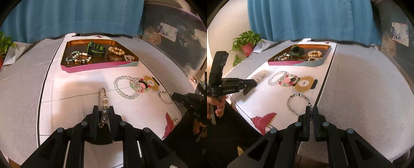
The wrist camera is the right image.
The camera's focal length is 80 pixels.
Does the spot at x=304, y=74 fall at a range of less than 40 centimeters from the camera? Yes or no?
yes
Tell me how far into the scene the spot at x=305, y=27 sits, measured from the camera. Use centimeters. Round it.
roughly 54 centimeters
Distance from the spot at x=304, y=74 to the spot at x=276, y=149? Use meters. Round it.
roughly 0.19 meters
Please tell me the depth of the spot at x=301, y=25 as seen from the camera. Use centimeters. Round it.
roughly 53 centimeters
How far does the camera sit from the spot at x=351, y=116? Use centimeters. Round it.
roughly 11 centimeters
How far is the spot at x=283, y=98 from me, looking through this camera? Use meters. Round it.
roughly 0.16 meters
